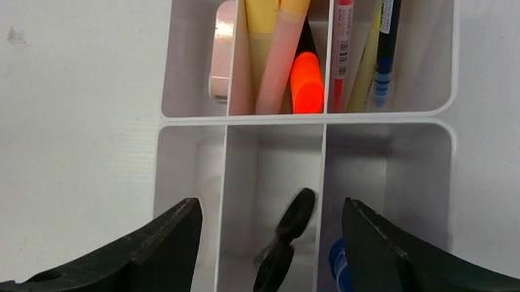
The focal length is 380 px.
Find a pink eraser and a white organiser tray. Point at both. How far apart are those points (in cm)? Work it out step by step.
Pink eraser: pixel (222, 49), depth ≈ 25.4 cm
White organiser tray: pixel (195, 40), depth ≈ 26.0 cm
Offset in the image plane ≈ 2.1 cm
Depth offset = 26.0 − 25.4 = 0.6 cm
Total distance = √(offset in the image plane² + depth offset²) = √(2.1² + 0.6²) = 2.2 cm
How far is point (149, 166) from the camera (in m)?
0.298
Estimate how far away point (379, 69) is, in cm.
22.2
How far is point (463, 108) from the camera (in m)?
0.268
